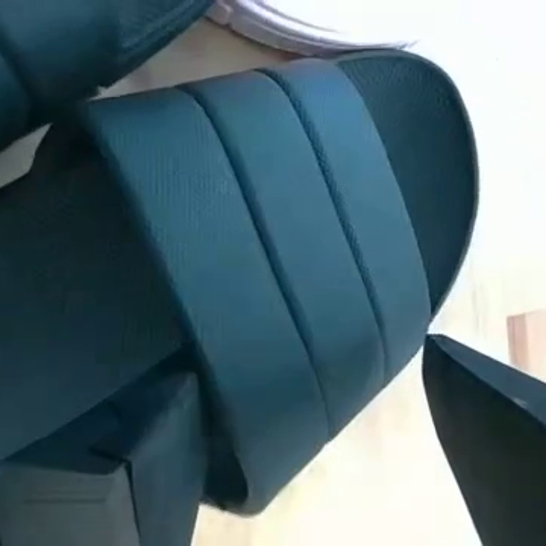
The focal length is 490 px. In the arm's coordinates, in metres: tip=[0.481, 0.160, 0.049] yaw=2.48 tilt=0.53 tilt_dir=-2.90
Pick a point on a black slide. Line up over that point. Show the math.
Black slide: at (260, 273)
Spot straight below the gripper: (335, 357)
Error right in the image ≈ -0.021 m
Error up in the image ≈ 0.018 m
Image right, in the arm's axes = (cos(yaw), sin(yaw)) = (cos(2.48), sin(2.48)) = (-0.789, 0.614)
Image up, in the arm's axes = (-sin(yaw), cos(yaw)) = (-0.614, -0.789)
Move = error right × image right + error up × image up = -0.021 × (-0.789, 0.614) + 0.018 × (-0.614, -0.789) = (0.006, -0.027) m
Target = tip + move = (0.481, 0.160) + (0.006, -0.027) = (0.487, 0.133) m
Distance to move = √(0.006² + (-0.027)²) = 0.028 m
Lined up already (within 0.02 m)? 0.028 ≥ 0.02, so no
